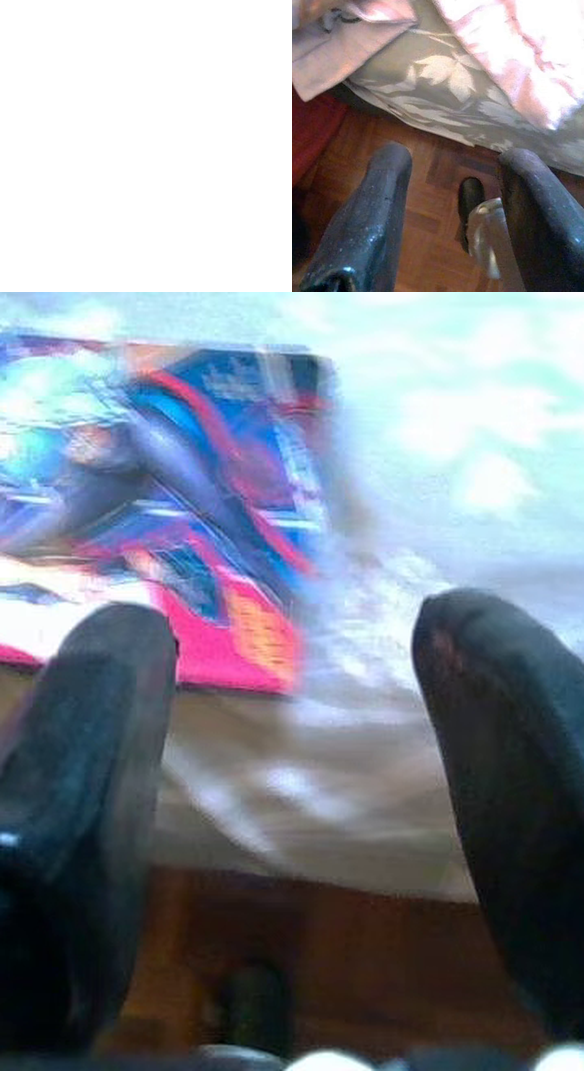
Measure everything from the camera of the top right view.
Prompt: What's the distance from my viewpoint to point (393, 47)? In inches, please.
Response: 11.1 in.

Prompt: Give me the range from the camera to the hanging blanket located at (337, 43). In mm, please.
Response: 271 mm.

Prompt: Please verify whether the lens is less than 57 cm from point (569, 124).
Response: Yes.

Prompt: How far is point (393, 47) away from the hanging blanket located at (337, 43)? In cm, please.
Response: 6.1 cm.

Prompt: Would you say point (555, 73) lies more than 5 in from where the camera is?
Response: Yes.

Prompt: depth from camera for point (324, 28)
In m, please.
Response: 0.255 m.

